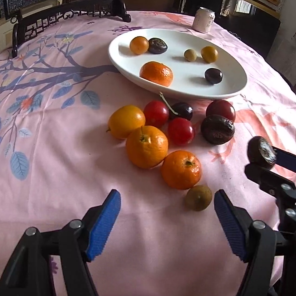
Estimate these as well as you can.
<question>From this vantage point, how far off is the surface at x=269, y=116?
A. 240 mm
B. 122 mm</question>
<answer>A. 240 mm</answer>
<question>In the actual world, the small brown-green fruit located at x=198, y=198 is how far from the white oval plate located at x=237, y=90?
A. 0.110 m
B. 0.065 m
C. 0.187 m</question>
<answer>C. 0.187 m</answer>
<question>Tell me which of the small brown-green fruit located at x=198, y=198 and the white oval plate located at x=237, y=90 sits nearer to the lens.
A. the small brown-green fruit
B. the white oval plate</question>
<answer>A. the small brown-green fruit</answer>
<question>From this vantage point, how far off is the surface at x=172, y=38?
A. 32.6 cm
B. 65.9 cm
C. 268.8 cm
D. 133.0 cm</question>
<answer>A. 32.6 cm</answer>
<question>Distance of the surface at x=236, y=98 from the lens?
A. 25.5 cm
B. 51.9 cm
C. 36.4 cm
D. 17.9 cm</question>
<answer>A. 25.5 cm</answer>
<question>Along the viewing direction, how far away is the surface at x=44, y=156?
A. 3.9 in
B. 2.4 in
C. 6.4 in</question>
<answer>C. 6.4 in</answer>
